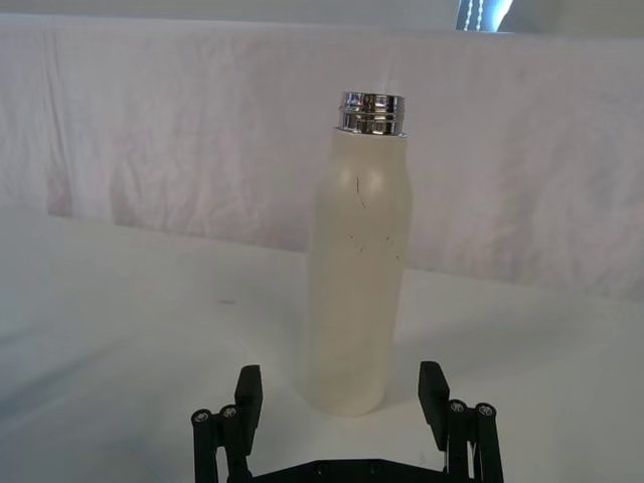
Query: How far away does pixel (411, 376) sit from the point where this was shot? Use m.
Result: 0.344
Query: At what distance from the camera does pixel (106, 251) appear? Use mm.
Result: 558
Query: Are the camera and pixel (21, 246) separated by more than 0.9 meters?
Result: No
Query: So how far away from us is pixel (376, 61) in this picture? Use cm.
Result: 51.8
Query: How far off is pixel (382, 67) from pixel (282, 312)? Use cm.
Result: 34.2
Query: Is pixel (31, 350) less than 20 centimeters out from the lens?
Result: No
